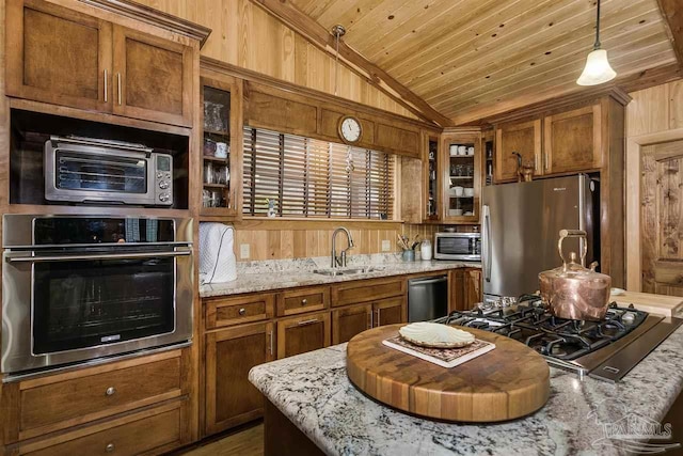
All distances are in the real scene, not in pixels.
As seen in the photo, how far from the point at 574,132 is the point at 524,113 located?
1.69 ft

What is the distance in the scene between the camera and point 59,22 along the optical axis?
1701 mm

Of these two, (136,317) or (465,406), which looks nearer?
(465,406)

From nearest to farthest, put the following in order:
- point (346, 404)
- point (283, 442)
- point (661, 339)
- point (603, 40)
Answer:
point (346, 404) < point (283, 442) < point (661, 339) < point (603, 40)

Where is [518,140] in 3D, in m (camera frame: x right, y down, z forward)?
(1.81, -0.90, 3.57)

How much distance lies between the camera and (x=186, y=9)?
106 inches

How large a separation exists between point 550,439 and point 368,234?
10.6 feet

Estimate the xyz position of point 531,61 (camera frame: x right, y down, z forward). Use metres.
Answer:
(1.72, -1.51, 3.15)

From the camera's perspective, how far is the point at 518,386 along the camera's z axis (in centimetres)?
65

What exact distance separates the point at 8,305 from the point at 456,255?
3692 mm

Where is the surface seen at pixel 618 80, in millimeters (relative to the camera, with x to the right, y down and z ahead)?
(2508, -1334, 3152)

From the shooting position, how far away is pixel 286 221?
10.3 feet

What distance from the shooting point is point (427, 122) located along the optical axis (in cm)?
406

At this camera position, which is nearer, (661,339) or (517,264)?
(661,339)

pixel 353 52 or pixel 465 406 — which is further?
pixel 353 52

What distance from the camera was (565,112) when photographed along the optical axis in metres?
3.21

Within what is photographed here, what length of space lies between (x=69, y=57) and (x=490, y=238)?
345cm

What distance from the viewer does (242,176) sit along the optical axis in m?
2.62

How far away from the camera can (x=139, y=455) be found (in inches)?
74.0

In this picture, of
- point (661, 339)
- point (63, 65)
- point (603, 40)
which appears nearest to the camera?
point (661, 339)

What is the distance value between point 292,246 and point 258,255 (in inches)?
13.6

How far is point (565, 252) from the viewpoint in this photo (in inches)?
117

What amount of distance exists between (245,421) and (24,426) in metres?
1.13
